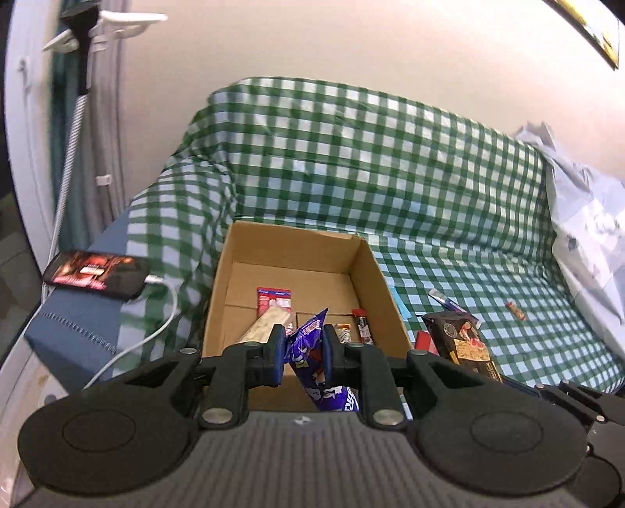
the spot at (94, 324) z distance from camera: 0.276 m
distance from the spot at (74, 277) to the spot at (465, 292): 0.878 m
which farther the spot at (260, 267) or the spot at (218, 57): The spot at (218, 57)
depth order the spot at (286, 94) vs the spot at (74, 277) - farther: The spot at (286, 94)
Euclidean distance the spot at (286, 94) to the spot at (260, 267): 0.485 m
